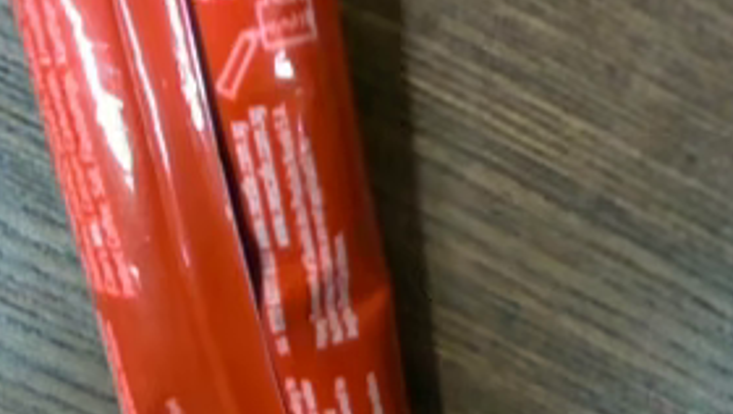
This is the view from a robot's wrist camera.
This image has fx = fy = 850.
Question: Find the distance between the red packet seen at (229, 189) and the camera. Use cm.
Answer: 7.7

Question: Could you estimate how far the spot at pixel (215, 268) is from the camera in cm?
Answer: 8.0

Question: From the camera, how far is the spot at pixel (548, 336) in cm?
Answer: 8.6

